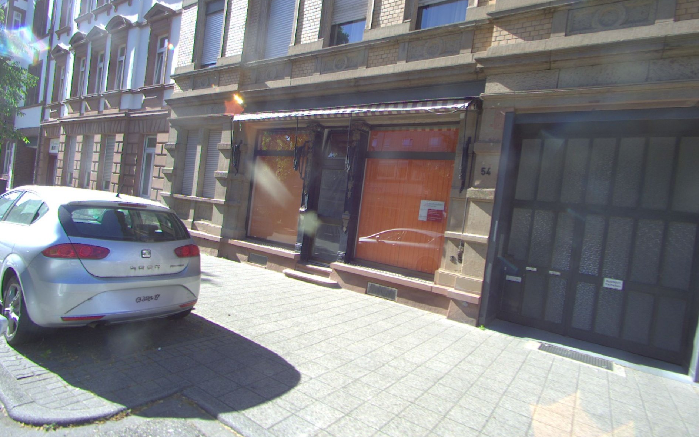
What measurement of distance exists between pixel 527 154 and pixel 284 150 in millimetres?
5811

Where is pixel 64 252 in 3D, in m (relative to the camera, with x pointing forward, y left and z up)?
(3.31, 2.57, -0.29)

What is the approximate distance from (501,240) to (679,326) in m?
2.72

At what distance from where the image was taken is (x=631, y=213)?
5.77 meters

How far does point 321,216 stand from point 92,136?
13.0m

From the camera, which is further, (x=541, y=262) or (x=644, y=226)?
(x=541, y=262)

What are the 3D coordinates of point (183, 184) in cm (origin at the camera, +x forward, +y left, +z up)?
(1197, 543, 105)

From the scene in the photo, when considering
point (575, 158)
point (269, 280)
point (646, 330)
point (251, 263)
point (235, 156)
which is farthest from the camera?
point (235, 156)

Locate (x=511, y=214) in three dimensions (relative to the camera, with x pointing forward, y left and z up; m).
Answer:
(6.76, -3.00, 0.07)

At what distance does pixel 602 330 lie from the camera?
19.3 feet

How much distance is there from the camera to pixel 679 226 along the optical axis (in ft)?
17.9

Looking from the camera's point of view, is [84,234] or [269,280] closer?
[84,234]

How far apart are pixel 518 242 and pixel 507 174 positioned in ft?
4.27

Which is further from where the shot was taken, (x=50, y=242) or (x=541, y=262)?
(x=541, y=262)

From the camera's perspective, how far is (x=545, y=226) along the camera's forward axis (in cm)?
642

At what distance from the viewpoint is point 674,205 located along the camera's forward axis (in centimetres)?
551

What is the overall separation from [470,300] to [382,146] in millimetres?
3785

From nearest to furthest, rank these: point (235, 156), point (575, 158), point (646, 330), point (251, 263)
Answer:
point (646, 330), point (575, 158), point (251, 263), point (235, 156)

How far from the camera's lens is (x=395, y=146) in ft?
26.3

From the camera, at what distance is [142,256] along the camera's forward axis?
357 cm

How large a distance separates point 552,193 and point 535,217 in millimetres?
488

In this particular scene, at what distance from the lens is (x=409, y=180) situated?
25.5 ft

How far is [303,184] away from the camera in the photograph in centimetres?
941
